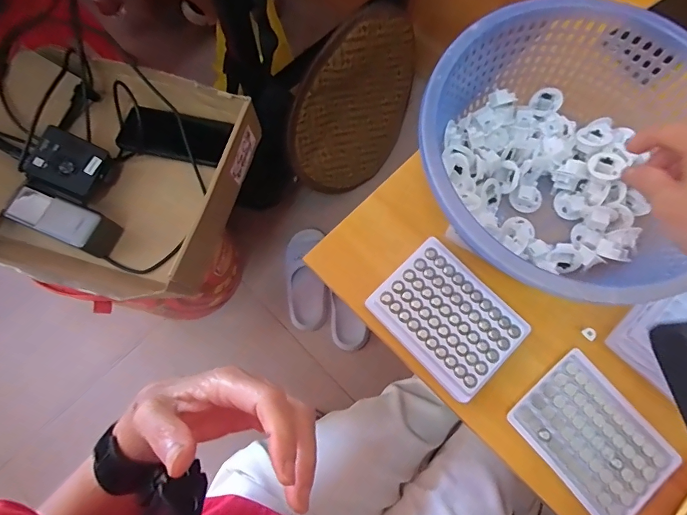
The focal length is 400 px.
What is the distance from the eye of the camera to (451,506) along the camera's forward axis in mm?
494

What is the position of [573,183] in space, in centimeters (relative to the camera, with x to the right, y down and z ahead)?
(23.4, -7.6, 40.8)

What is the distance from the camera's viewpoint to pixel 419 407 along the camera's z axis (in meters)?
0.547

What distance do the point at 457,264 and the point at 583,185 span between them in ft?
0.528

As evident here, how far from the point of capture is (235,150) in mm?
542

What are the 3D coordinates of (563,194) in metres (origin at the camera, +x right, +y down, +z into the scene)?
(0.230, -0.066, 0.419)

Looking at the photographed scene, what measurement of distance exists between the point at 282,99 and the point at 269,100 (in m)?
0.028

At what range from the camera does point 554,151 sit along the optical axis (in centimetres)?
40.6

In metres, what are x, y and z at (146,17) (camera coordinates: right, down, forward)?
(-0.506, -0.619, 1.047)

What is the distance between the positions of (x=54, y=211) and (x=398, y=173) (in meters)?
0.446

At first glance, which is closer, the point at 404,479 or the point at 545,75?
the point at 545,75

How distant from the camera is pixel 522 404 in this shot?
14.66 inches

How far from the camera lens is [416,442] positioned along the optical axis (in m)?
0.538

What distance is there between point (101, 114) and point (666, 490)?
2.682 feet

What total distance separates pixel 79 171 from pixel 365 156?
58.4 centimetres

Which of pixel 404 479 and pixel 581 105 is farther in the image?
pixel 404 479

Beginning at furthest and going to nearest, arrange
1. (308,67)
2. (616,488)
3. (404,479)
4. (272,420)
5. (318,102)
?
(318,102), (308,67), (404,479), (616,488), (272,420)

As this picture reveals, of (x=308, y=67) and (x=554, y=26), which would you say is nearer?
(x=554, y=26)

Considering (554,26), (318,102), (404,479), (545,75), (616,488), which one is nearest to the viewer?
(616,488)

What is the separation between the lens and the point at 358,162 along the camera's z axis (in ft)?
3.096

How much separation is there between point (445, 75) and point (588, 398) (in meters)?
0.321

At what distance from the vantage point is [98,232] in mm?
527

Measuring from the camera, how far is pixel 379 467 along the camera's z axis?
0.511m
